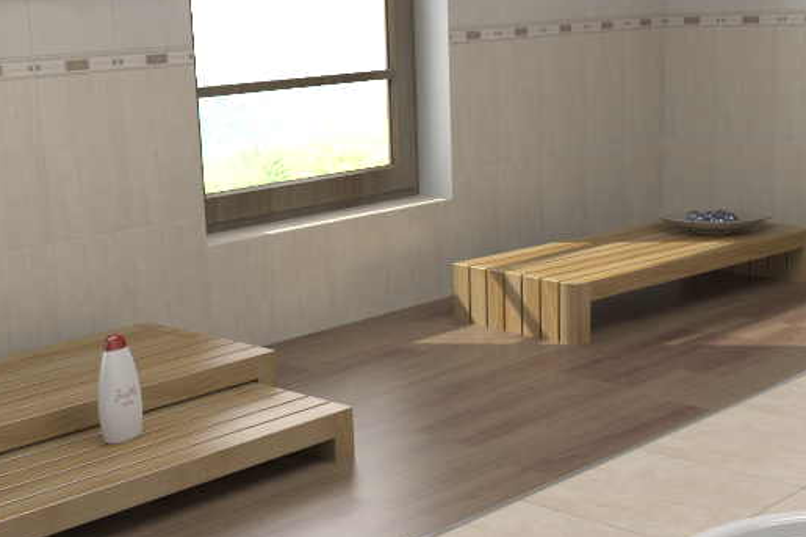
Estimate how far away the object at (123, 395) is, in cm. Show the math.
Edges: (116, 333), (122, 442)
Physical size ≈ 27.7 cm
Size in the image = √((122 − 116)² + (442 − 333)²) = 109 px
Focal length ≈ 1390 px
Depth = focal length × physical size / size in the image = 1390 × 27.7 / 109 = 353.2 cm
